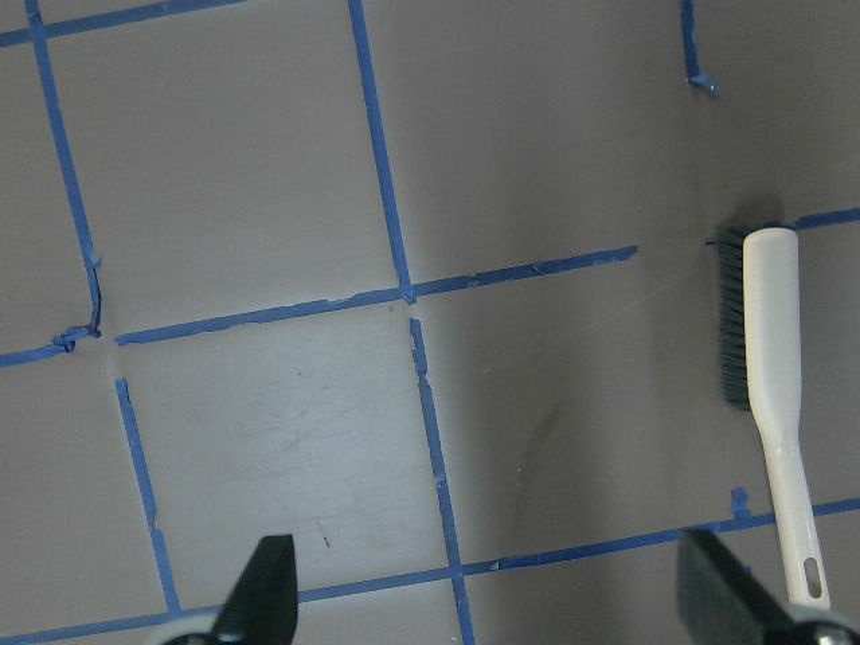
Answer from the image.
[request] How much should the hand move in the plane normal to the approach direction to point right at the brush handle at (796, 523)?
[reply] 26 cm to the right and 12 cm down
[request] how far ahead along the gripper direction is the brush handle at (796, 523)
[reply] 30 cm
